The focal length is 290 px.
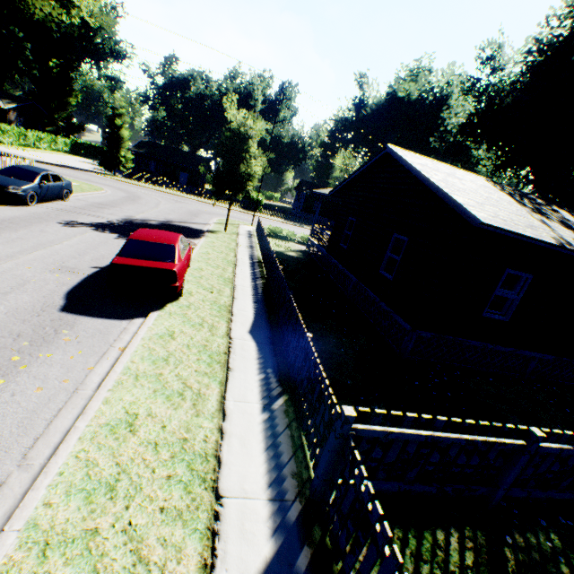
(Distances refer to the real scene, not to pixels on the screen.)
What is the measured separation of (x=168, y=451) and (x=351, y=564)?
269 centimetres

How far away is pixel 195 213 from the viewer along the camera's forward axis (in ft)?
84.4

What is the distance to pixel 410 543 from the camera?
3928 mm

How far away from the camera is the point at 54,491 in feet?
10.9

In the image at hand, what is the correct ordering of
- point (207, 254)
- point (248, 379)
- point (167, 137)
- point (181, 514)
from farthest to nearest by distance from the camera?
point (167, 137) > point (207, 254) > point (248, 379) > point (181, 514)

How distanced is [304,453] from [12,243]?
11.4 m

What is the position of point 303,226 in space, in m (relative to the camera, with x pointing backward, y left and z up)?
(-38.84, -2.25, 8.19)

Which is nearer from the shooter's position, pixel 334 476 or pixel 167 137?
pixel 334 476

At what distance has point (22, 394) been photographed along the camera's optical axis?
4492mm

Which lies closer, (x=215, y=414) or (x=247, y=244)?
(x=215, y=414)

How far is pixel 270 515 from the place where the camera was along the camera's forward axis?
3.70 metres

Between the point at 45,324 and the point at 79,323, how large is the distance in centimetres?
60

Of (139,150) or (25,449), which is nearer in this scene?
(25,449)

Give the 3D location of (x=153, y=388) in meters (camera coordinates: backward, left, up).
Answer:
(-5.15, 2.39, -1.83)

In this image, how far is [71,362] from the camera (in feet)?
17.6

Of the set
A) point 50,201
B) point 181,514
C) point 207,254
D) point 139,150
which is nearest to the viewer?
point 181,514

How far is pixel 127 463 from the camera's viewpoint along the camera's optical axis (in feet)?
12.6

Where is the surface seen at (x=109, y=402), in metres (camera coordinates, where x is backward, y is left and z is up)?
(-4.64, 2.86, -1.86)

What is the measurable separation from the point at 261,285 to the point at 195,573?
30.9ft

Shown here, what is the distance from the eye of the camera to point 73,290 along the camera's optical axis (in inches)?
307

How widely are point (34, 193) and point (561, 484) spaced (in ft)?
69.4

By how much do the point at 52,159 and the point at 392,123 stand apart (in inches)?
2532

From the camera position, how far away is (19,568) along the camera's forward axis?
2682 mm
